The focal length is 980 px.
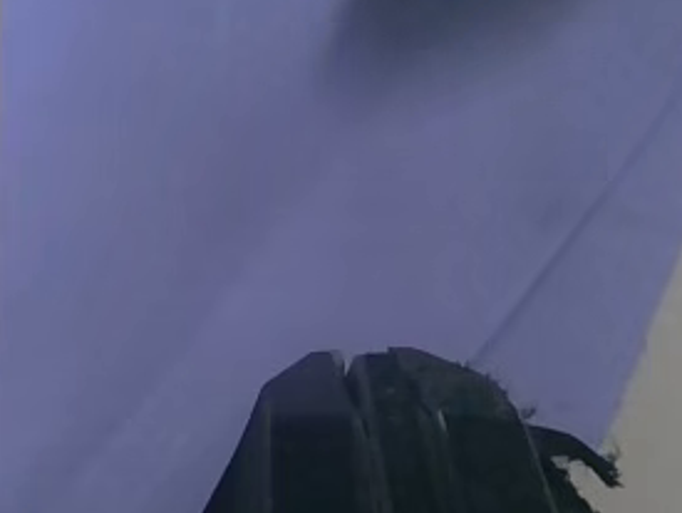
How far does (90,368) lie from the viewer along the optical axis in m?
0.097

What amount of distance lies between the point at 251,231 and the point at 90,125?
0.077 feet

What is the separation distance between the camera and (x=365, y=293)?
0.339 feet

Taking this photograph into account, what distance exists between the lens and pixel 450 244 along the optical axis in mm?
107

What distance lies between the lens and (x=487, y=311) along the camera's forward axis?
0.103 meters

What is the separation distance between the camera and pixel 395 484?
0.065 meters

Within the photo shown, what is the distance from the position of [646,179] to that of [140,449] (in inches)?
2.52

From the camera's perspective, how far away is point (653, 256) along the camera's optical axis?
11.0cm

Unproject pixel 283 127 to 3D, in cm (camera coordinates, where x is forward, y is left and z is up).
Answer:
(11.1, 0.7, 1.4)

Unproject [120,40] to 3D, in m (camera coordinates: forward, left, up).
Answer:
(0.116, 0.026, 0.026)

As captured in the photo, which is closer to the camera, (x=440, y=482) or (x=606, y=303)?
(x=440, y=482)

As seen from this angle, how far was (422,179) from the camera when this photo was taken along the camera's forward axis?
0.110 metres

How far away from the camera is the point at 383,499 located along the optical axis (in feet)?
0.210

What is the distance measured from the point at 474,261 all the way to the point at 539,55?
0.094ft

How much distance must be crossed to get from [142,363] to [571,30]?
0.065 metres

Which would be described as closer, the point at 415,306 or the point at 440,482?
the point at 440,482

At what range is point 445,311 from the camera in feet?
0.336

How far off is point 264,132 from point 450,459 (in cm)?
5.4

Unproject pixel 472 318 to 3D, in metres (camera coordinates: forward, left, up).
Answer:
(0.102, -0.014, -0.007)
